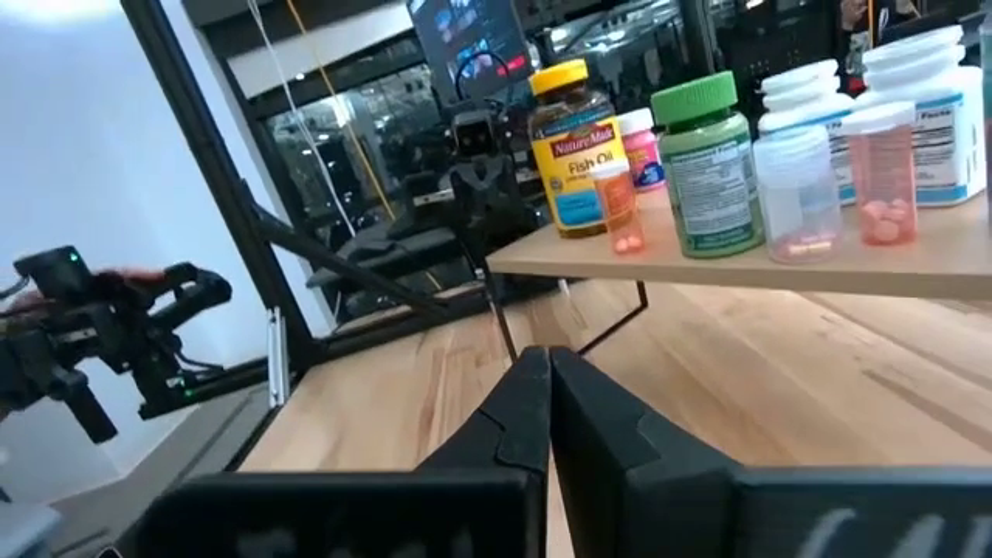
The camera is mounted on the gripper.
### Which of these two is further from the camera: the cap @ <704, 95>, the orange vial @ <876, 129>?
A) the orange vial
B) the cap
B)

### Please, the length of the orange vial @ <876, 129>?
A) 20.2 centimeters
B) 9.3 centimeters
C) 6.3 centimeters
D) 13.7 centimeters
C)

### Give the 3D distance separating the orange vial @ <876, 129> and the cap @ <704, 95>.
A) 18.0 centimeters
B) 12.0 centimeters
C) 27.0 centimeters
D) 8.0 centimeters
D)

